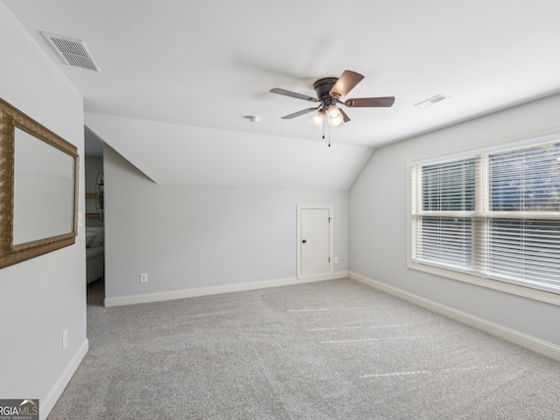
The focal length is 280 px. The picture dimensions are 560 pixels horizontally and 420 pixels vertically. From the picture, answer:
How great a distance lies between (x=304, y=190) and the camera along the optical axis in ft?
17.0

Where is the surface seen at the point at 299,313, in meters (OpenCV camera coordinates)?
(0.27, 1.37, 3.67)

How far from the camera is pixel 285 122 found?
11.1 ft

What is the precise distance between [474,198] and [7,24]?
4231mm

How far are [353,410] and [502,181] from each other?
2.77 m

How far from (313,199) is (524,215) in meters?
3.13

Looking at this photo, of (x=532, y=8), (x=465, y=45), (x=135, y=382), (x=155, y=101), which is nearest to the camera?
(x=532, y=8)

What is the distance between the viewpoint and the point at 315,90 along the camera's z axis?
2415mm

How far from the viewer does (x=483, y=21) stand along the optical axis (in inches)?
60.6

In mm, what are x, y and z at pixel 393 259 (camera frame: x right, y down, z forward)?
(1815, 786, 4360)

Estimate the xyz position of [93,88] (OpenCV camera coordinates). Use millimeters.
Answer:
(-1639, -1079, 2525)

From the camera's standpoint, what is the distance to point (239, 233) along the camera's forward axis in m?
4.73

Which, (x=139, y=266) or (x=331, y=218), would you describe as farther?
(x=331, y=218)

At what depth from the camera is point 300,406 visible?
6.32 ft

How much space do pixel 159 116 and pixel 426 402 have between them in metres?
3.69

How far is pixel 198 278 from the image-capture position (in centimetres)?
447

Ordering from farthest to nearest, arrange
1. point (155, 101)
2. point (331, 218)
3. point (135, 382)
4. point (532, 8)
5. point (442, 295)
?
point (331, 218) → point (442, 295) → point (155, 101) → point (135, 382) → point (532, 8)

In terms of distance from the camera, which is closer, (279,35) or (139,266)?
(279,35)

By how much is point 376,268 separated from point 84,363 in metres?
4.06

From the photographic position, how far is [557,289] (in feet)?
8.09

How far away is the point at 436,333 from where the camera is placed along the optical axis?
2.99m

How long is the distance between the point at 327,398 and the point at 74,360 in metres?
2.11
